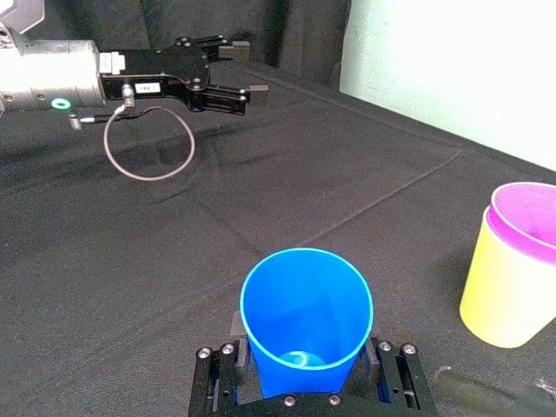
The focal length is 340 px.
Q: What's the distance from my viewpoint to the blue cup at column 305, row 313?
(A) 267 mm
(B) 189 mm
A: (B)
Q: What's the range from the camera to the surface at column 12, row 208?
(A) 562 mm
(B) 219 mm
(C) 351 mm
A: (C)
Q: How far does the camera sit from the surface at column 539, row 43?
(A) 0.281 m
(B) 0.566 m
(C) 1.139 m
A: (B)
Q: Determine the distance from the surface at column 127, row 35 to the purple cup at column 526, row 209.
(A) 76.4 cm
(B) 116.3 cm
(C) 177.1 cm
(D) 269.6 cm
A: (A)
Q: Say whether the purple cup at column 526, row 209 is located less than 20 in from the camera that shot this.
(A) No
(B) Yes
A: (B)
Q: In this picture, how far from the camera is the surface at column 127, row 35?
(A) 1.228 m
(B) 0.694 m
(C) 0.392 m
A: (B)
